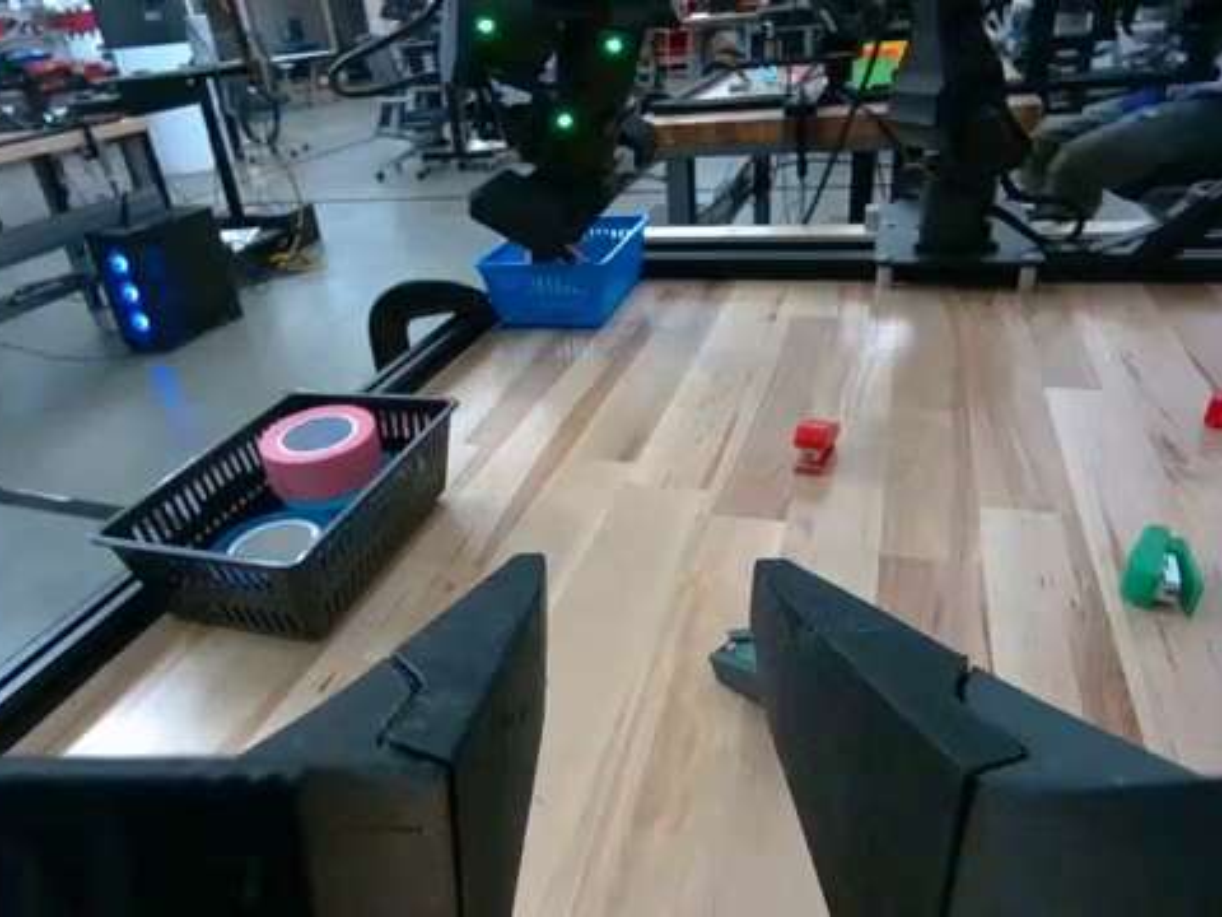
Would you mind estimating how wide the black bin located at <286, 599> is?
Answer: 17.1 centimeters
